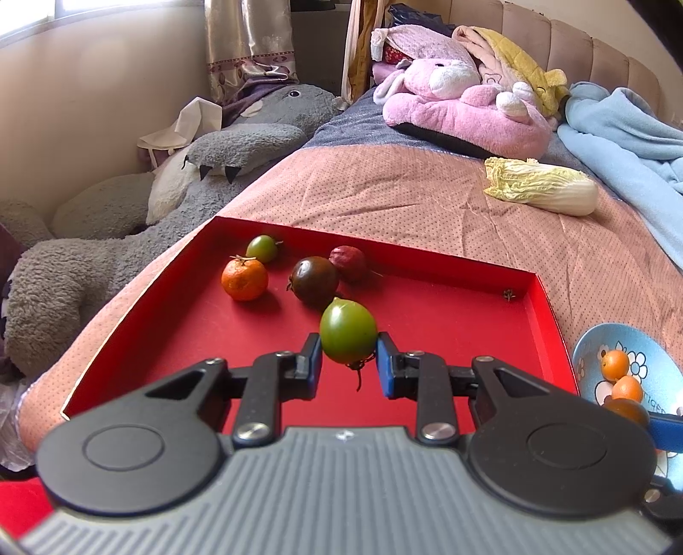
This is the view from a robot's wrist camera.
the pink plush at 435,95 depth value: 58.0 cm
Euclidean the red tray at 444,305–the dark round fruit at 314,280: 12.0 cm
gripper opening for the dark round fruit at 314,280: 3.9 cm
